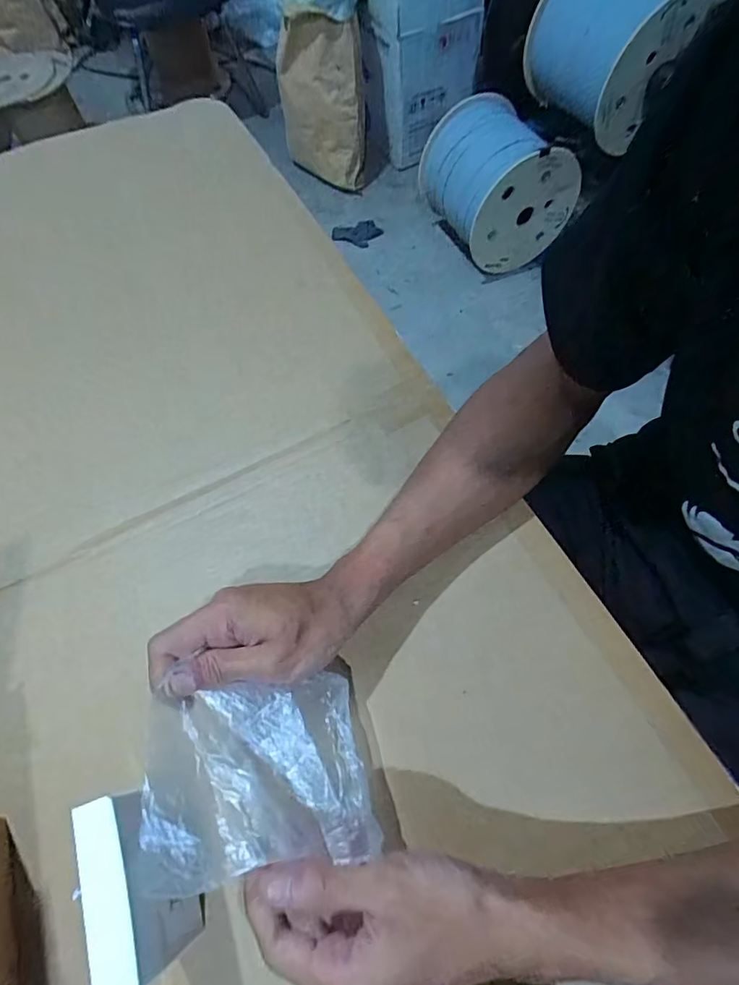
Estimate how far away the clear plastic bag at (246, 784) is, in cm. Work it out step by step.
Edges: (140, 818), (371, 774)
Real span ~ 13.6 cm
Span in the image = sqrt((371 - 140)**2 + (818 - 774)**2) = 235 px
Focal length ~ 510 px
Distance from the camera = focal length * real span / span in the image = 510 * 13.6 / 235 = 29.5 cm
